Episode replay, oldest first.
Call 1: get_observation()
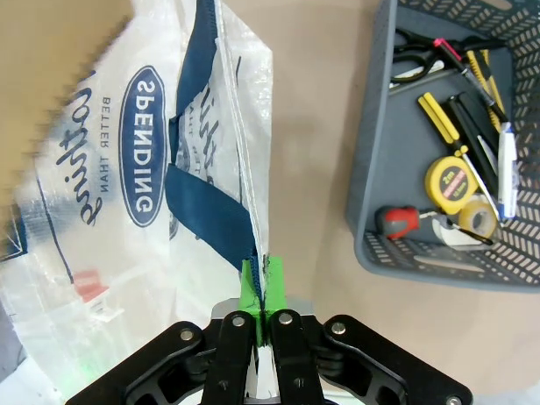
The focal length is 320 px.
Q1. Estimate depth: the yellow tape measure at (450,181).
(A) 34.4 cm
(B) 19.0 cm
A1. (A)

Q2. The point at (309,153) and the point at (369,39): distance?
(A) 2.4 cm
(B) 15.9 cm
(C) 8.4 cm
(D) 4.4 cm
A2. (B)

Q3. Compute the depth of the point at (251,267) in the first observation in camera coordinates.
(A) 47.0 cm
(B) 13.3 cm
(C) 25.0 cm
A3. (B)

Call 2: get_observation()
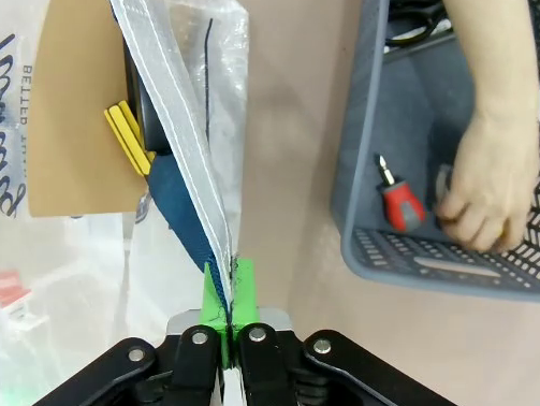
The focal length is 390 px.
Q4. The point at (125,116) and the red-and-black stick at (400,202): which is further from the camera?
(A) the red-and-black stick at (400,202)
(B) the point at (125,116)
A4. (A)

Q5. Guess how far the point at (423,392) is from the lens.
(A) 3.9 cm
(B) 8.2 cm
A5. (B)

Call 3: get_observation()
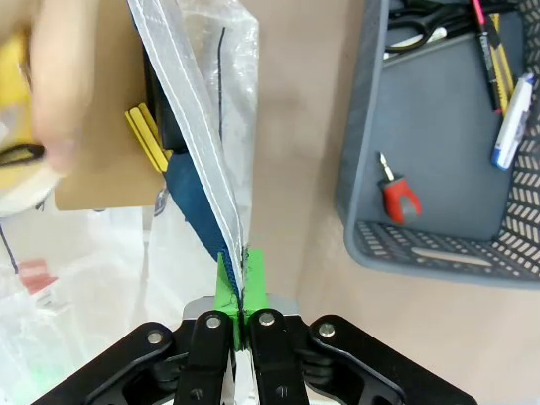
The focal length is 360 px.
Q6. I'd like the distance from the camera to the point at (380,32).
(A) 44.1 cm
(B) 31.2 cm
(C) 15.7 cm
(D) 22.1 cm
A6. (D)

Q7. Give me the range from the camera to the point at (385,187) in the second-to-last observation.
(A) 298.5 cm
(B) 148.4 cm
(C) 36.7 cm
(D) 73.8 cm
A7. (C)

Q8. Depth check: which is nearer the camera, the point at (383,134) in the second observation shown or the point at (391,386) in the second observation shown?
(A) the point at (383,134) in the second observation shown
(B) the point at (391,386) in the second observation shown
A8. (B)

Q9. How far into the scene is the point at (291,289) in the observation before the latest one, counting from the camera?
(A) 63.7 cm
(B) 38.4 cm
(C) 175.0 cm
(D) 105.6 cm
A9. (B)

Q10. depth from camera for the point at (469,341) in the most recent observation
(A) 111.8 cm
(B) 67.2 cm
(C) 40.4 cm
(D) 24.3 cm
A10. (C)

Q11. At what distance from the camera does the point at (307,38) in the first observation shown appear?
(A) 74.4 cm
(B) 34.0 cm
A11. (B)

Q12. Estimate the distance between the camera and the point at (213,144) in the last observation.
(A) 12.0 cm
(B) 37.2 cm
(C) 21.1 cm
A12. (A)

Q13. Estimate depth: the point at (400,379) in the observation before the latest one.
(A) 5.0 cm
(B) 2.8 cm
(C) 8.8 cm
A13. (C)

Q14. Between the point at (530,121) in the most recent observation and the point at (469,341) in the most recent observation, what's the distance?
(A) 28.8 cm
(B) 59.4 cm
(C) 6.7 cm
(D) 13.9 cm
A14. (A)

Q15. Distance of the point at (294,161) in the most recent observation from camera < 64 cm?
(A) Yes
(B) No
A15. (A)

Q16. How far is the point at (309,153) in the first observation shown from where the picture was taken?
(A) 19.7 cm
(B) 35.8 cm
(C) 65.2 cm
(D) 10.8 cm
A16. (B)

